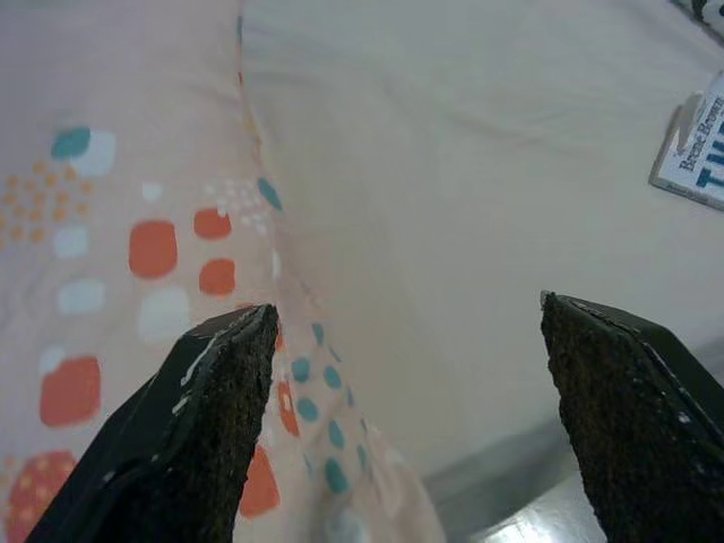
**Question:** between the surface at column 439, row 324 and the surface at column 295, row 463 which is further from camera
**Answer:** the surface at column 439, row 324

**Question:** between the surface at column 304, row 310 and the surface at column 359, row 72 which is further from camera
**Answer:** the surface at column 359, row 72

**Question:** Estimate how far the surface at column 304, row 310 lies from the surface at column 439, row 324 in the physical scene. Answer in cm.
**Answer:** 14.5 centimeters

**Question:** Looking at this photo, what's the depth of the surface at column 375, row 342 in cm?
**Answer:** 38.3 centimeters

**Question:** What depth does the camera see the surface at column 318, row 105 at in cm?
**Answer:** 53.9 centimeters

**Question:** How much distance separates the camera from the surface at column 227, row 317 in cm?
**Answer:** 10.0 centimeters

